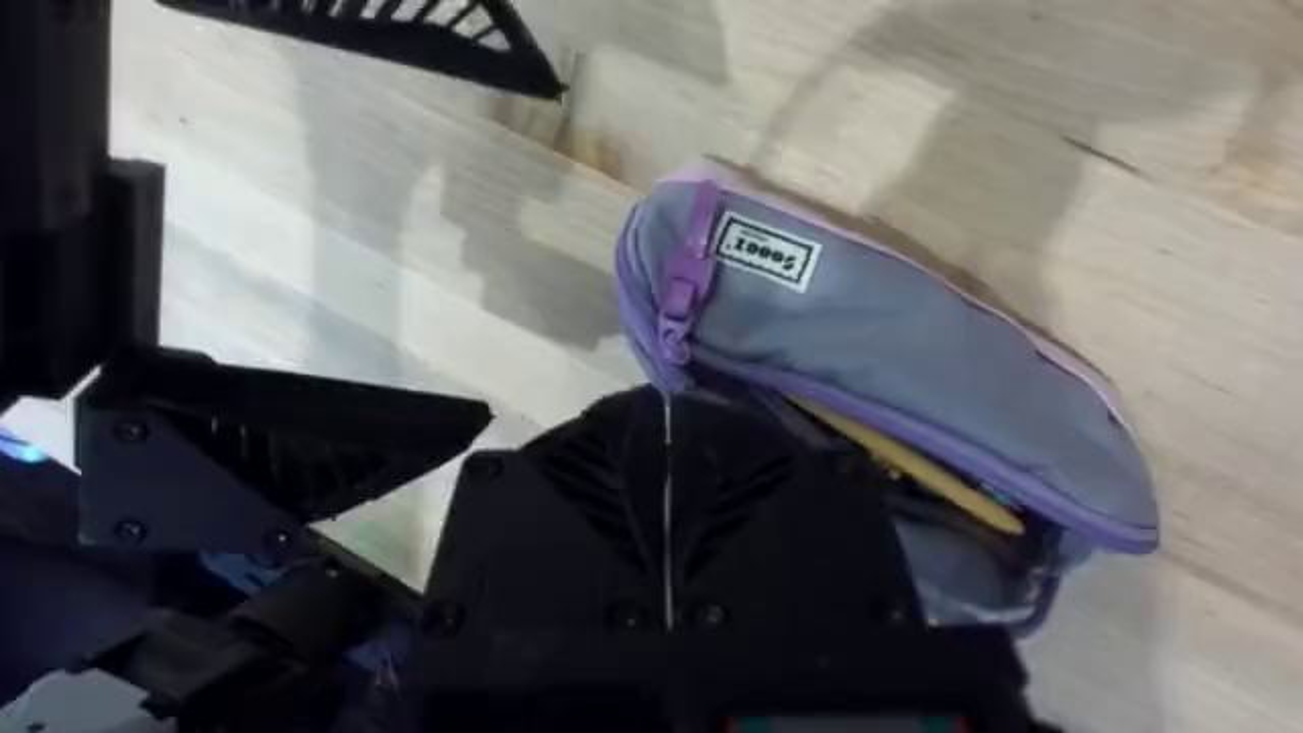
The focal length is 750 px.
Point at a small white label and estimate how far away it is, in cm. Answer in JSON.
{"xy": [762, 251], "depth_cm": 28.0}
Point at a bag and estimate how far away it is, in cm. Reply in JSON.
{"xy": [780, 312], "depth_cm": 27.2}
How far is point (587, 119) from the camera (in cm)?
34.3
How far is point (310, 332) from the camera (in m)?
0.43
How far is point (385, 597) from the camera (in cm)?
46.0
